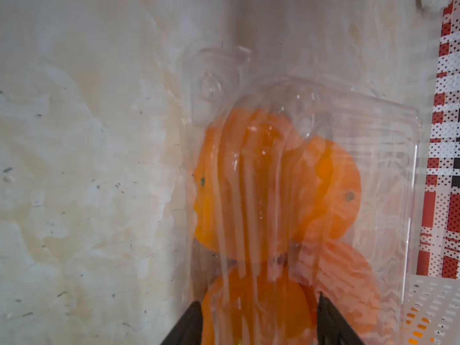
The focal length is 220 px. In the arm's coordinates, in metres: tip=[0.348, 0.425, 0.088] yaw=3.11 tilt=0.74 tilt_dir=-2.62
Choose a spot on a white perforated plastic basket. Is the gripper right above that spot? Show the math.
White perforated plastic basket: pixel (448, 305)
Spot straight below the gripper: (193, 261)
Offset right in the image ≈ 0.234 m
Offset up in the image ≈ -0.071 m
Image right, in the arm's axes = (cos(yaw), sin(yaw)) = (cos(3.11), sin(3.11)) = (-1.000, 0.032)
Image up, in the arm's axes = (-sin(yaw), cos(yaw)) = (-0.032, -1.000)
Move = offset right · image right + offset up · image up = 0.234 · (-1.000, 0.032) + (-0.071) · (-0.032, -1.000) = (-0.232, 0.078) m
New position = tip + move = (0.348, 0.425) + (-0.232, 0.078) = (0.116, 0.503) m
Length of the move = √((-0.232)² + 0.078²) = 0.245 m
Lined up (within 0.02 m)? 0.245 ≥ 0.02, so no
